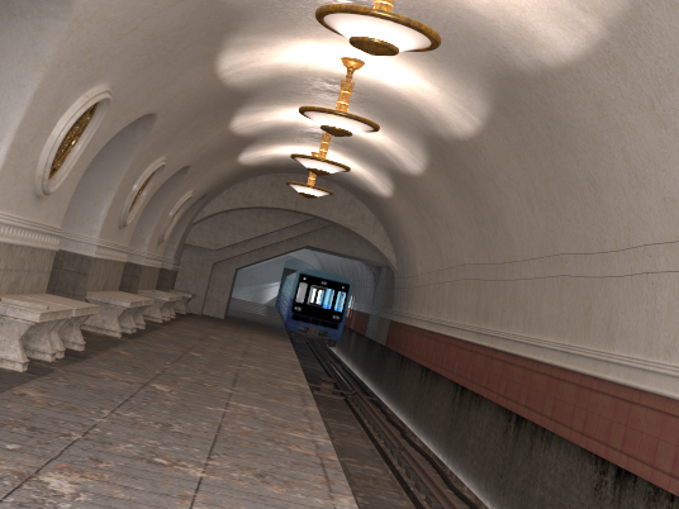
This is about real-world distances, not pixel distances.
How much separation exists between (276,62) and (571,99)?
5.00m

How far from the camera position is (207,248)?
29005mm

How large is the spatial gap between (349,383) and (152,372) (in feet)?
59.3

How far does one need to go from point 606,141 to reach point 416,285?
49.4ft

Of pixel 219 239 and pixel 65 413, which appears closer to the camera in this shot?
pixel 65 413

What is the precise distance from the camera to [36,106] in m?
9.29

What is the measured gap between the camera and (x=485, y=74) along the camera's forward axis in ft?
37.5

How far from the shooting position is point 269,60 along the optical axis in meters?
13.7

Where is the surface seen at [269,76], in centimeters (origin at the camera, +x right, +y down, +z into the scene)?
(-92, -234, 1475)

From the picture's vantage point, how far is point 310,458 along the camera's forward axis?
8002 millimetres

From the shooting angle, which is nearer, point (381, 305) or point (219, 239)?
point (219, 239)

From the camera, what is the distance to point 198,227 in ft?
93.8

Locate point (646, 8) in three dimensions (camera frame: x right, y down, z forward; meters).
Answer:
(2.07, -1.66, 7.44)

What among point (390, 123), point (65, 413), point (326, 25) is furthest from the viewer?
point (390, 123)

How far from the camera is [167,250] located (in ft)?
88.9

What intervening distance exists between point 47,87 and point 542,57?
4.23 meters

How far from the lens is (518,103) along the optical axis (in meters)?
11.3

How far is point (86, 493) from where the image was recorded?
530 centimetres

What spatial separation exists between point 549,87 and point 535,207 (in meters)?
2.95

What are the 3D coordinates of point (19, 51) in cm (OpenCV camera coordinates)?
(-249, -159, 878)

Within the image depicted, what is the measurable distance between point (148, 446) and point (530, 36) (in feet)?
16.0

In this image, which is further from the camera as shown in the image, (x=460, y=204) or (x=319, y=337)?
(x=319, y=337)

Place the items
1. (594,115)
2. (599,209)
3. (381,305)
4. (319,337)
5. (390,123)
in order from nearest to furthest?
(594,115), (599,209), (390,123), (381,305), (319,337)
